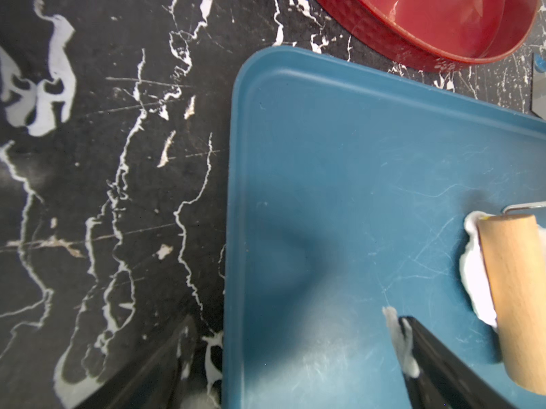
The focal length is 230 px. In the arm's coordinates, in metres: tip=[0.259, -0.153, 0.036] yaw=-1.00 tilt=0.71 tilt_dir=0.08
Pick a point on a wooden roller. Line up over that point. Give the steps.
Wooden roller: pixel (523, 301)
Where the gripper would land: (280, 310)
Error right in the picture ≈ 0.155 m
Error up in the picture ≈ -0.003 m
Picture right, in the arm's axes = (cos(yaw), sin(yaw)) = (cos(-1.00), sin(-1.00)) = (0.540, -0.841)
Picture up, in the arm's axes = (-sin(yaw), cos(yaw)) = (0.841, 0.540)
Move = error right * picture right + error up * picture up = 0.155 * (0.540, -0.841) + (-0.003) * (0.841, 0.540) = (0.081, -0.132) m
New position = tip + move = (0.259, -0.153) + (0.081, -0.132) = (0.340, -0.285) m
Distance to move = sqrt(0.081^2 + (-0.132)^2) = 0.155 m
Lined up before the move (within 0.02 m)? 0.155 >= 0.02, so no
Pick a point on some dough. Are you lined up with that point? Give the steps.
Dough: pixel (472, 261)
Where the gripper would land: (280, 310)
Error right in the picture ≈ 0.141 m
Error up in the picture ≈ 0.019 m
Picture right, in the arm's axes = (cos(yaw), sin(yaw)) = (cos(-1.00), sin(-1.00)) = (0.540, -0.841)
Picture up, in the arm's axes = (-sin(yaw), cos(yaw)) = (0.841, 0.540)
Move = error right * picture right + error up * picture up = 0.141 * (0.540, -0.841) + 0.019 * (0.841, 0.540) = (0.092, -0.108) m
New position = tip + move = (0.259, -0.153) + (0.092, -0.108) = (0.351, -0.261) m
Distance to move = sqrt(0.092^2 + (-0.108)^2) = 0.142 m
Lined up (within 0.02 m)? 0.142 >= 0.02, so no
